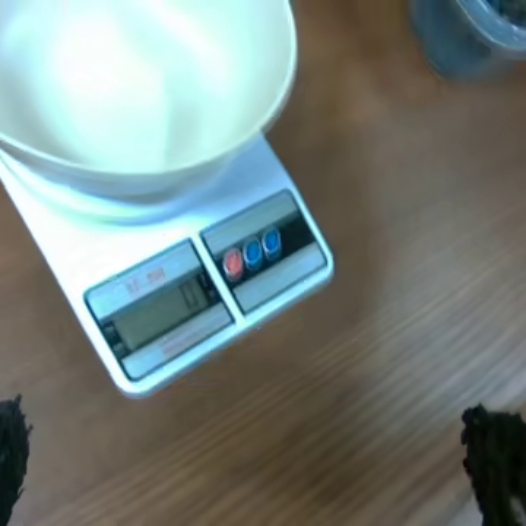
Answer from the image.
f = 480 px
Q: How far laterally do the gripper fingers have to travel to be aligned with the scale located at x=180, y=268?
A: Around 4.4 centimeters left.
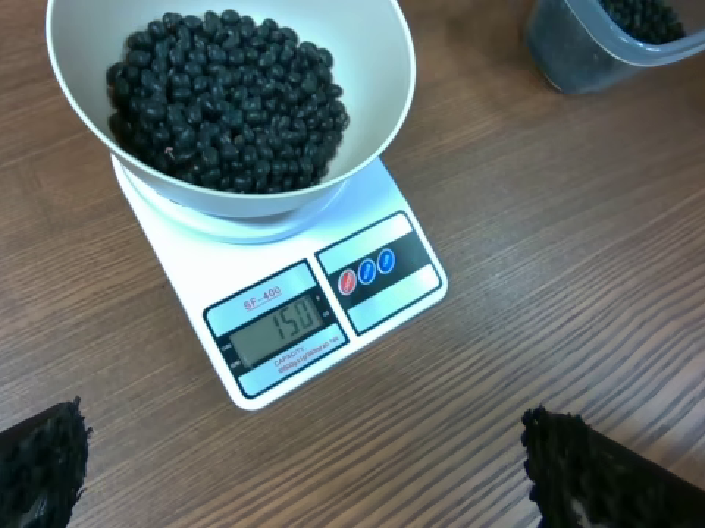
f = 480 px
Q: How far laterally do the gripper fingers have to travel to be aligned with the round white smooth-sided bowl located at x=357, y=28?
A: Around 2.2 centimeters right.
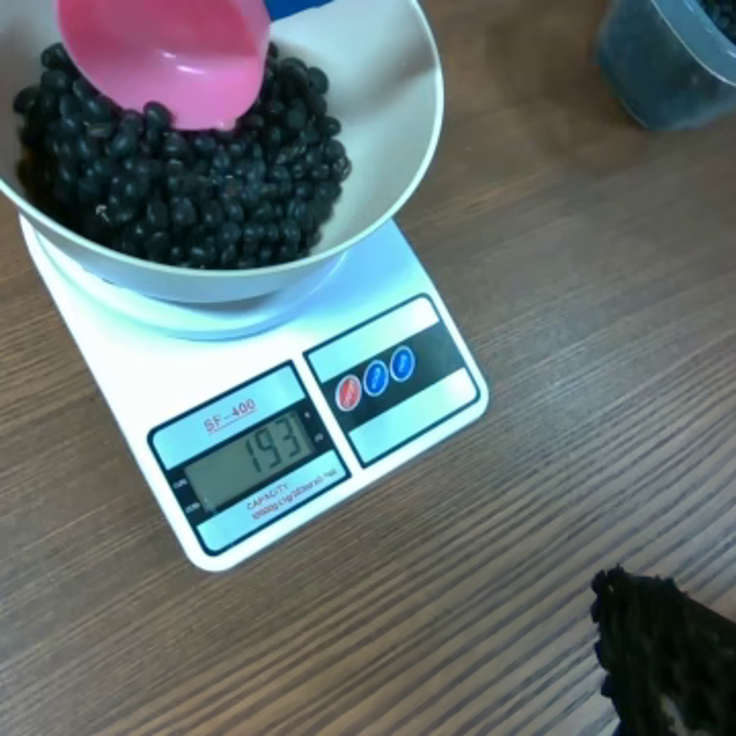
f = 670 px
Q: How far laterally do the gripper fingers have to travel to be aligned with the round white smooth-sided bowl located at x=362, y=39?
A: Around 2.2 centimeters right.
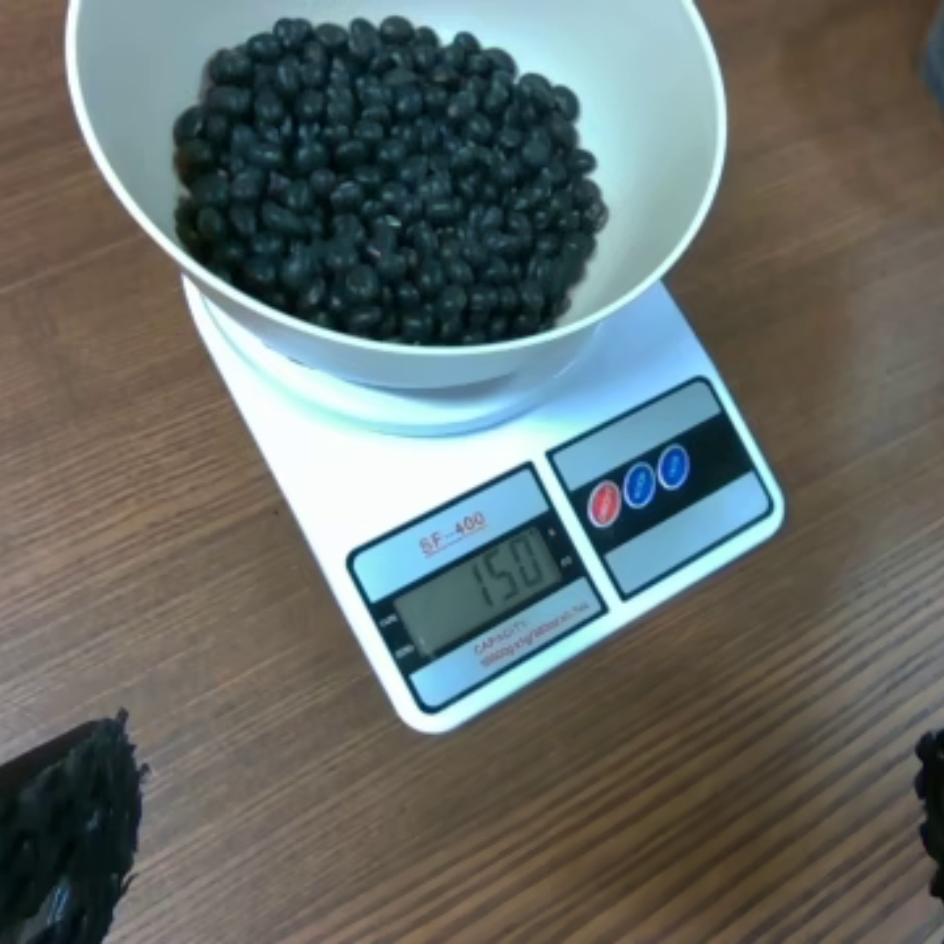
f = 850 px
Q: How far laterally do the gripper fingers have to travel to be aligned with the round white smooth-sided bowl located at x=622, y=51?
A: Around 2.2 centimeters right.
